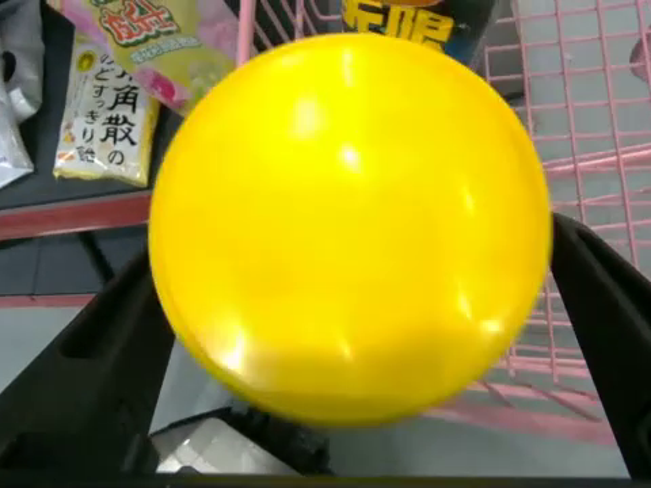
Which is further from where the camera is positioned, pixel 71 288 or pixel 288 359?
pixel 71 288

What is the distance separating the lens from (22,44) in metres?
0.570

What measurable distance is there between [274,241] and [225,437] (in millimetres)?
703

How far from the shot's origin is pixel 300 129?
0.256 ft

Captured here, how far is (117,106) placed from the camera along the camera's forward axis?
494 millimetres

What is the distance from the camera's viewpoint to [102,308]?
0.091 metres

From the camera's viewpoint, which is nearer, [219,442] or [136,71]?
[136,71]

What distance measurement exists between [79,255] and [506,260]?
1121 millimetres

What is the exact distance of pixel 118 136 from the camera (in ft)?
1.605

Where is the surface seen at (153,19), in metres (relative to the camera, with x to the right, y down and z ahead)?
(-0.132, -0.173, 0.353)

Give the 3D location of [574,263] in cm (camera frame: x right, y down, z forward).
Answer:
(5.9, 0.5, 10.7)

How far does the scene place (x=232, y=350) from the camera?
0.248 ft

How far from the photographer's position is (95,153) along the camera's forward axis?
1.627 ft

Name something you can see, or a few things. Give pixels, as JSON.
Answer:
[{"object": "yellow lid", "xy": [350, 216]}]

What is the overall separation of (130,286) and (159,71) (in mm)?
363

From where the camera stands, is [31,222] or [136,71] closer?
[136,71]

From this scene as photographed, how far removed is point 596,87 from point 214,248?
40.05 inches

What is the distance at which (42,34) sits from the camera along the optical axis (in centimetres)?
59.7
